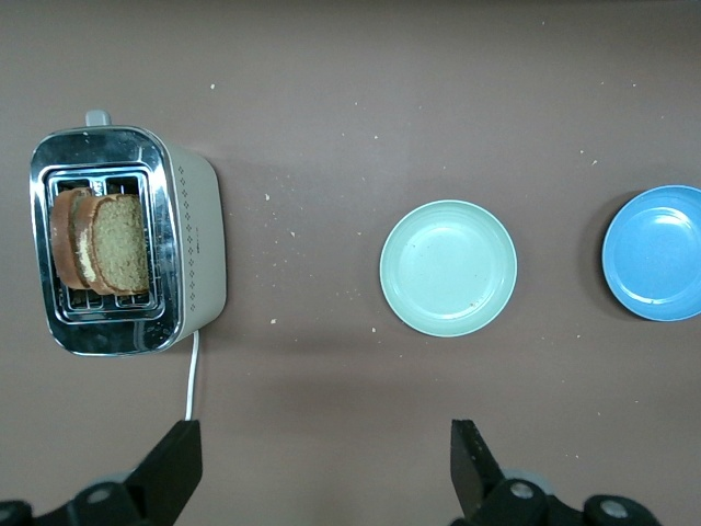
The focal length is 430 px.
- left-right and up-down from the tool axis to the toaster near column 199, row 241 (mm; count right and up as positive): [-179, 63]
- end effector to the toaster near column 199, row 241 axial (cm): 36.0
